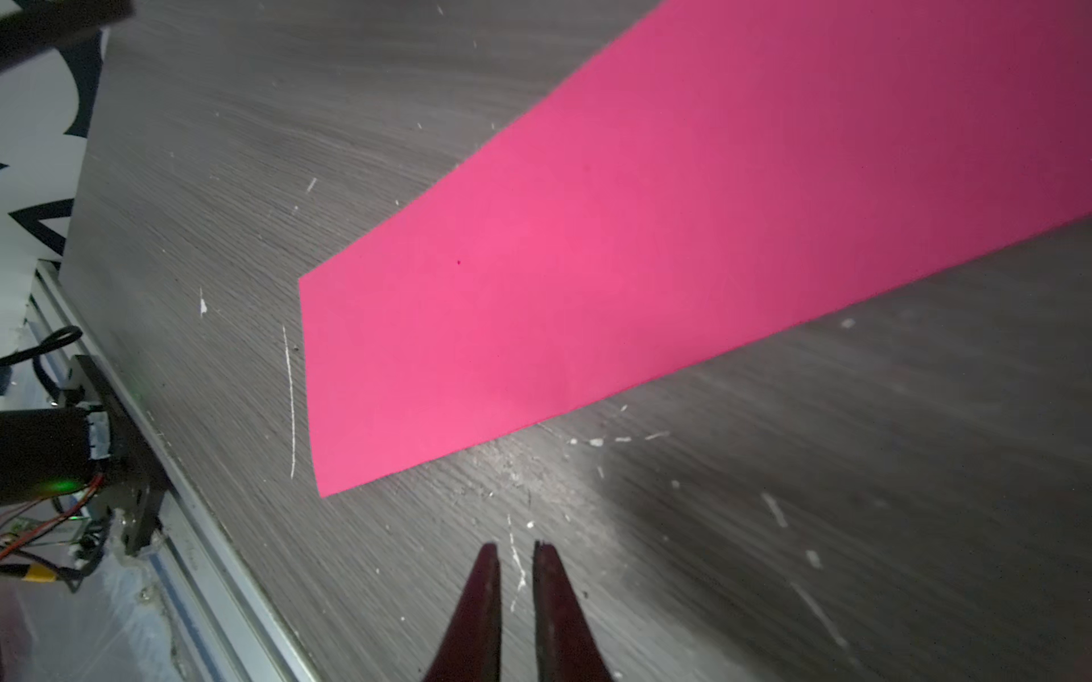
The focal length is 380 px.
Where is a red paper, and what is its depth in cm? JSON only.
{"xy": [775, 157], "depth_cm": 10.9}
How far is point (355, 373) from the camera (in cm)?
18.8
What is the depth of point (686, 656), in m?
0.11
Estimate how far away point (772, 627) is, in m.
0.10
